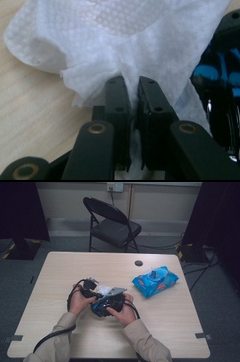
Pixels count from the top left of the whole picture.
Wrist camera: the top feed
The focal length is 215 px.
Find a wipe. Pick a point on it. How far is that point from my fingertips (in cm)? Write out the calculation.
Where the fingertips would meet: pixel (128, 95), depth ≈ 11.4 cm
Wipe: pixel (118, 32), depth ≈ 10.3 cm
Forward = object depth − fingertip depth = 10.3 − 11.4 = -1.1 cm
Right of the fingertips ≈ -0.6 cm
Down from the fingertips ≈ -3.1 cm
Straight-line distance = √(forward² + right² + down²) = √((-1.1)² + (-0.6)² + (-3.1)²) = 3.3 cm
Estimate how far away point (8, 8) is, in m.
0.119
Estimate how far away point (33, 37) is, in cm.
9.2
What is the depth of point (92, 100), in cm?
9.2
